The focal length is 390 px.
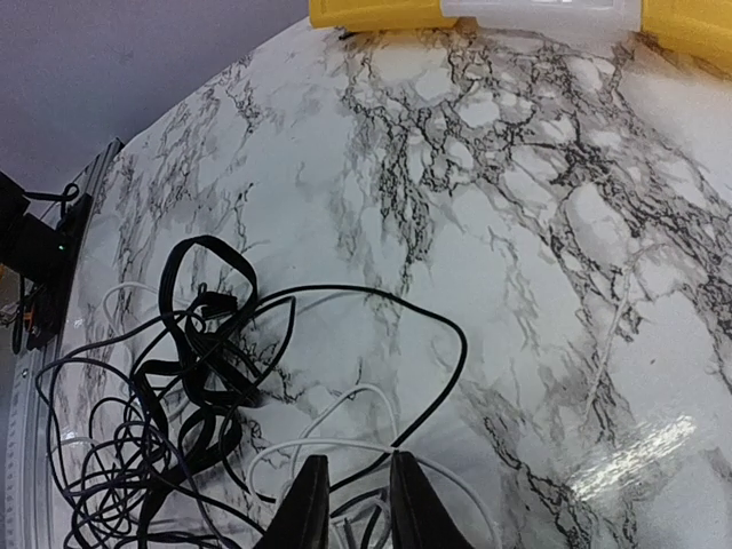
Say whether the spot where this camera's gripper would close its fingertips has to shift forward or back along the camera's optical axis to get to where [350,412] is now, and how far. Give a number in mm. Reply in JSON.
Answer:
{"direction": "forward", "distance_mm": 50}

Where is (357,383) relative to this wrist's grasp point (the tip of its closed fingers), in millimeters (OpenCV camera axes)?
(-1, -9, 55)

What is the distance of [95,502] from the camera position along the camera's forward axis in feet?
0.575

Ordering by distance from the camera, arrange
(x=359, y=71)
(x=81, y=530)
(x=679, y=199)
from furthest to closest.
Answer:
(x=359, y=71) > (x=81, y=530) > (x=679, y=199)

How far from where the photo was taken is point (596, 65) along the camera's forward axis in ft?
0.562

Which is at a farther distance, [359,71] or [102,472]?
[359,71]

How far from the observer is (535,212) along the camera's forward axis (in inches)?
5.89

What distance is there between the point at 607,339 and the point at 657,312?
0.071 ft

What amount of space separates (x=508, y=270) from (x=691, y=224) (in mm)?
80

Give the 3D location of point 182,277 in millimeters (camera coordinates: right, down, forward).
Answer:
(-109, 3, 232)

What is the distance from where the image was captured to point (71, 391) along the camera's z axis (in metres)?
0.237

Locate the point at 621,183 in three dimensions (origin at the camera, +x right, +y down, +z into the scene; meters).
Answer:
(0.111, -0.037, 0.137)

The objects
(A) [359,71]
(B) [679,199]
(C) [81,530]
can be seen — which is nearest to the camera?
(B) [679,199]

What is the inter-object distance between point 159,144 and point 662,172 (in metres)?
0.428

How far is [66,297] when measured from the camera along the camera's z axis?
30.9 centimetres

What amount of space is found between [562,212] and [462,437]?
0.096 meters

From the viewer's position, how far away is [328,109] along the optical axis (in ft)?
0.822

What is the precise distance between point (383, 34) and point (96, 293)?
317 millimetres

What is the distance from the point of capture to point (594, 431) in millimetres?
103

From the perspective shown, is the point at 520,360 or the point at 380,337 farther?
the point at 380,337

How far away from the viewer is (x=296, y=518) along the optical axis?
0.212 feet

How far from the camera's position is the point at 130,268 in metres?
0.270

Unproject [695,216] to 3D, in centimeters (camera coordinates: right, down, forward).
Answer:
(13.5, -2.2, 11.5)

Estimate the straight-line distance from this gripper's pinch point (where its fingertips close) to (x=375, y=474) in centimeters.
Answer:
4.0

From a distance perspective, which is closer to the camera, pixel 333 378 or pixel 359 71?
pixel 333 378

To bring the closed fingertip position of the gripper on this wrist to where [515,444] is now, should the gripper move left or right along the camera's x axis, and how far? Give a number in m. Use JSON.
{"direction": "right", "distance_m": 0.050}

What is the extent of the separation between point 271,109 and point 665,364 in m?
0.298
